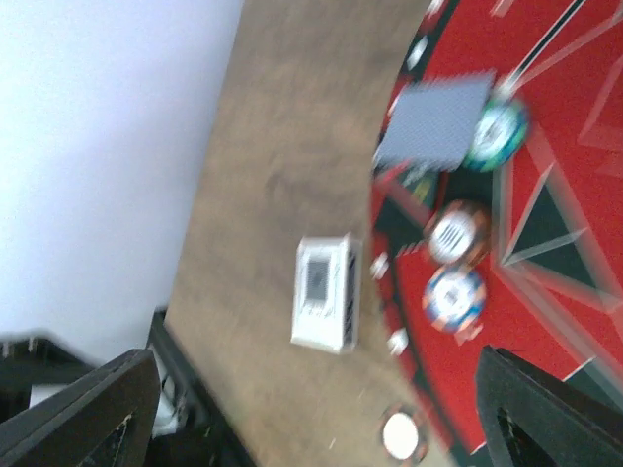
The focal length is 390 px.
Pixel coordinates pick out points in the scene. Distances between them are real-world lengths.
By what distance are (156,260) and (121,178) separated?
0.154 m

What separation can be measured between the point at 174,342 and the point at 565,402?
2.051ft

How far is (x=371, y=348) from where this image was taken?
30.9 cm

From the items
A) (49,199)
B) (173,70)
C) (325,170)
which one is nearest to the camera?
(325,170)

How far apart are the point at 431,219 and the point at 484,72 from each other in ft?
0.353

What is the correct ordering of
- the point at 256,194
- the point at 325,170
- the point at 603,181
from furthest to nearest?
1. the point at 256,194
2. the point at 325,170
3. the point at 603,181

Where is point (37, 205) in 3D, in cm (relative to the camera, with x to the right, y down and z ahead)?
(-39.8, -4.0, 55.1)

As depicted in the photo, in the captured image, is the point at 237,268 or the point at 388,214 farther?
the point at 237,268

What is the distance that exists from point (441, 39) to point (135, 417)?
312 millimetres

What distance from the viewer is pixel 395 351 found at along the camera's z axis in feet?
0.948

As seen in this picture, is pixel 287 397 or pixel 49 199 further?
pixel 49 199

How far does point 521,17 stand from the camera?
0.245 metres

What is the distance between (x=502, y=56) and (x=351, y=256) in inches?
7.02

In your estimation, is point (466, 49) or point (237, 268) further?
point (237, 268)

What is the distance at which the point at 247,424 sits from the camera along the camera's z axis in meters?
0.431

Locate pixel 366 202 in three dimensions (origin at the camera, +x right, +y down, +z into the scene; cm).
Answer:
(4.8, -2.6, 33.2)

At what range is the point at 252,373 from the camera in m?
0.434

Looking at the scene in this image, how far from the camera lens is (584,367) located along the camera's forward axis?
197 mm

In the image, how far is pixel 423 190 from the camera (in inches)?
11.09

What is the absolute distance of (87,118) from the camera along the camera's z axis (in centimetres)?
55.7

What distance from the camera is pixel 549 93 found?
22.7 cm

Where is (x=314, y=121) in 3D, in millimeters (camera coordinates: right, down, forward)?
(3, -118, 405)

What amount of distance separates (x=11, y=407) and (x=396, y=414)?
24.7cm
